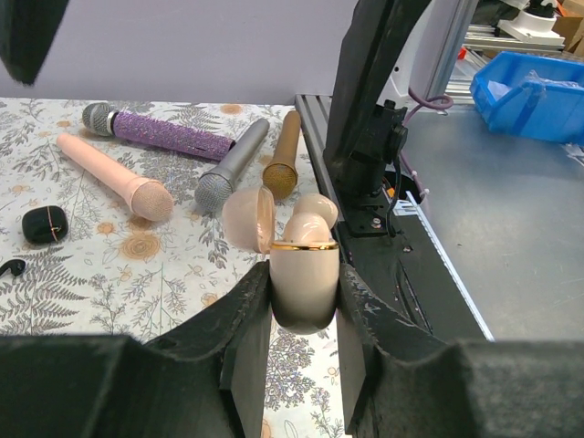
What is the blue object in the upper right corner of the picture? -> A blue plastic bin
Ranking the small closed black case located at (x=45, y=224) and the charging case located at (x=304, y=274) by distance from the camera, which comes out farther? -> small closed black case
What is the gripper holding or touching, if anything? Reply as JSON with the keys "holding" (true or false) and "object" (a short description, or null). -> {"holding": true, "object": "small pale pink, rounded object with a gold rim and an open lid"}
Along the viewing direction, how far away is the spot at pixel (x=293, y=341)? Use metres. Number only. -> 0.393
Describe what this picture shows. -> A robot's black gripper works above a floral-patterned table with several microphones and small items on it, beside a grey surface and other equipment.
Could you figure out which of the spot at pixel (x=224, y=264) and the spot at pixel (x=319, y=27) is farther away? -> spot at pixel (x=319, y=27)
